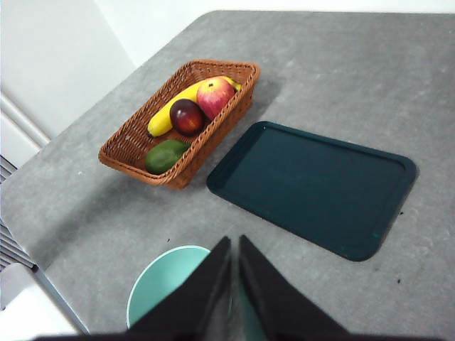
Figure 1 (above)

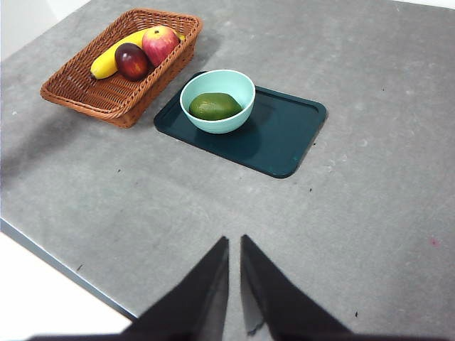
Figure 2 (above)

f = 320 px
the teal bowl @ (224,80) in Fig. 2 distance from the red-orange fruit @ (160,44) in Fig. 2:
0.15 m.
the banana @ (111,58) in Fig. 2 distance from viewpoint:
0.61 m.
